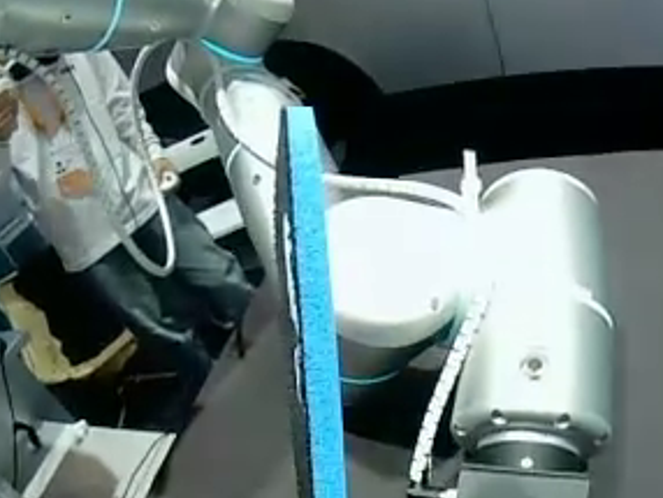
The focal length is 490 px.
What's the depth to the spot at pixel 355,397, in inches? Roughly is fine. 15 in, roughly.
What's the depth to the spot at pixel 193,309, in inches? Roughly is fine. 56 in, roughly.
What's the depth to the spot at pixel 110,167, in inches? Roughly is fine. 48 in, roughly.
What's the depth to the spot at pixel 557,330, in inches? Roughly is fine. 10 in, roughly.
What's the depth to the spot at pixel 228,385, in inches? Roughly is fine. 21 in, roughly.
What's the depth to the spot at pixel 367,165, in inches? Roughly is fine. 106 in, roughly.
